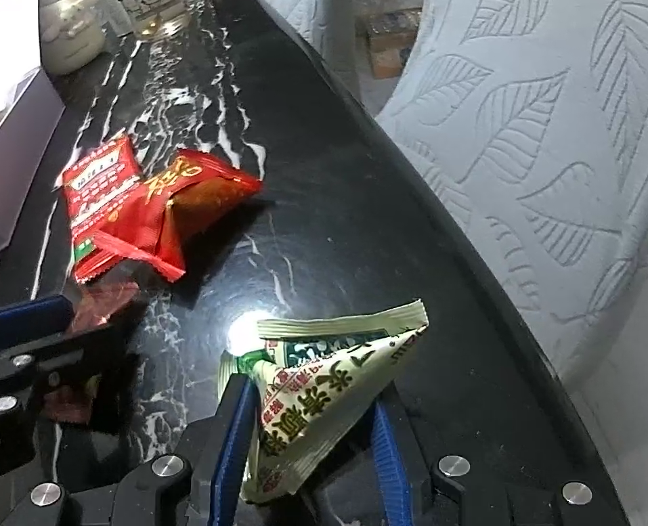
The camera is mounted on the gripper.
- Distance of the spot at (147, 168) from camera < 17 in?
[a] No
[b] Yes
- b
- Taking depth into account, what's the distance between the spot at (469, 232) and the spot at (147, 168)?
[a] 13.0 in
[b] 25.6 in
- a
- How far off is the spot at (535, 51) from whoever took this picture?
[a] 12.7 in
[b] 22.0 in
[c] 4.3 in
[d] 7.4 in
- a
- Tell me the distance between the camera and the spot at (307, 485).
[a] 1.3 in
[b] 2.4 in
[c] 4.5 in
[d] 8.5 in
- c
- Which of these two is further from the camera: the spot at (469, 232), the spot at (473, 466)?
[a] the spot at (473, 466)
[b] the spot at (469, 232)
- b
